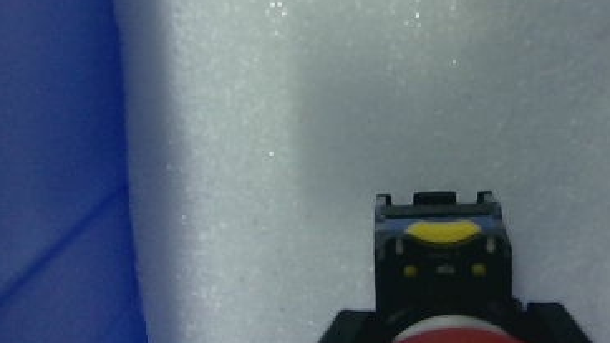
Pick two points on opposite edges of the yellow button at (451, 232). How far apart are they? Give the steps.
Real size ≈ 1.5 cm
Opposite edges: (408, 234), (481, 231)
Size in the image = √((481 - 408)² + (234 - 231)²) = 73 px
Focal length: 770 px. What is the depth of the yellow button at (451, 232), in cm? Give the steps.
Depth = focal length · real size / size in the image = 770 · 1.5 / 73 = 15.8 cm
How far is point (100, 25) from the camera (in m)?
0.19
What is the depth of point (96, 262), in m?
0.19
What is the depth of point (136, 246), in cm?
20.6
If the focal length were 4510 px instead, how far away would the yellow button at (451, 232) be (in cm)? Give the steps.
Depth = focal length · real size / size in the image = 4510 · 1.5 / 73 = 92.7 cm
